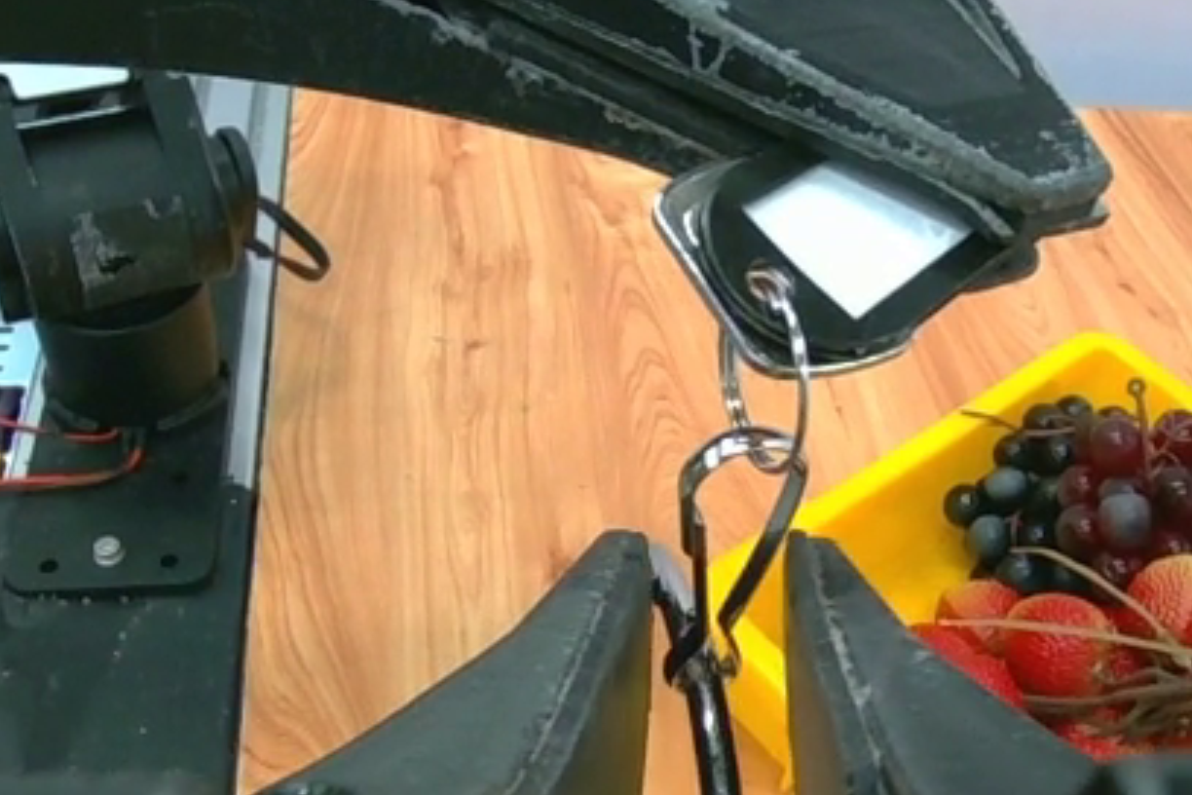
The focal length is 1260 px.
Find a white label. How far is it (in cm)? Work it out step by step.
Position in the image: (857, 229)
Edge pixels: (809, 170), (909, 281)
Size in the image = √((909 − 809)² + (281 − 170)²) = 149 px
Real size ≈ 1.4 cm
Depth = focal length × real size / size in the image = 1260 × 1.4 / 149 = 11.8 cm
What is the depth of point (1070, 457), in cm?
49.8
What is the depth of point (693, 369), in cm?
57.8
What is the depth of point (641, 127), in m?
0.125
